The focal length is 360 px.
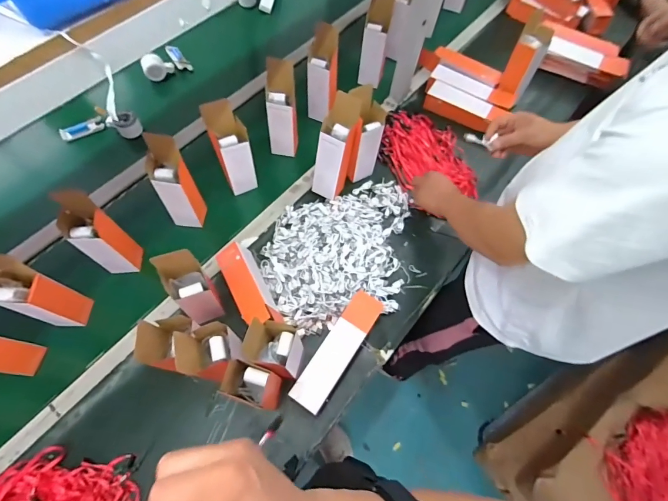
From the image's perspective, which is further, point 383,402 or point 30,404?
point 383,402

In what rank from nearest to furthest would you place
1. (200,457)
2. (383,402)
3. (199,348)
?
(200,457) → (199,348) → (383,402)

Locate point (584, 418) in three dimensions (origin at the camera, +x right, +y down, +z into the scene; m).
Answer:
(0.646, 0.435, 0.934)

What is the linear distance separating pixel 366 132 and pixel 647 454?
94.2 centimetres

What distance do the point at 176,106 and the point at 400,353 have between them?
1065 mm

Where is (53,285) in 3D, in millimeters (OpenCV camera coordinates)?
(-520, 65, 670)

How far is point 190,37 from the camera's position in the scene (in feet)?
3.95

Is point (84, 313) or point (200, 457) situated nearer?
point (200, 457)

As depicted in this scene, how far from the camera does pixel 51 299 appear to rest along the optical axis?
0.67m

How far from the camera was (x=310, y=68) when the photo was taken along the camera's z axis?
0.91 m

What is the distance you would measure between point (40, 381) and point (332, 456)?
89.0 centimetres

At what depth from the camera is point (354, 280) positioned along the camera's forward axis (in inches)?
30.96

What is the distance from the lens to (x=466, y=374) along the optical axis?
149.6cm

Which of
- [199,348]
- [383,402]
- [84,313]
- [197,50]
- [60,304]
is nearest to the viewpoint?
[199,348]

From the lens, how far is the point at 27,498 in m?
0.62

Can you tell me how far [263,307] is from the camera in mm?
693

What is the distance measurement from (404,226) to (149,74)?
0.84 m

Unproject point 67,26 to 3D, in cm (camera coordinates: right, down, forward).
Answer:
(-25.7, -21.6, 34.9)

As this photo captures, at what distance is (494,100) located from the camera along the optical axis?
1051 millimetres

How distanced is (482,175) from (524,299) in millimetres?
507

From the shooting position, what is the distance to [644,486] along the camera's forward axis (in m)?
0.77

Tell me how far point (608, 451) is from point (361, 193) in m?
0.82
